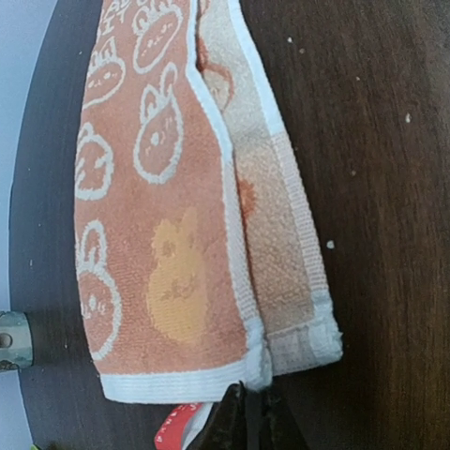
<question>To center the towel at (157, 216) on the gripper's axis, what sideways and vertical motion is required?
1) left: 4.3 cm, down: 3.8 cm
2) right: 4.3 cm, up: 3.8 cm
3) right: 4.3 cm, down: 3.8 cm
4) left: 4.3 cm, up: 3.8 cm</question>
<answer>4) left: 4.3 cm, up: 3.8 cm</answer>
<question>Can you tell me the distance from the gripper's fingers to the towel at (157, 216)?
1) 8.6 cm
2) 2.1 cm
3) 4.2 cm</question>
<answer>1) 8.6 cm</answer>
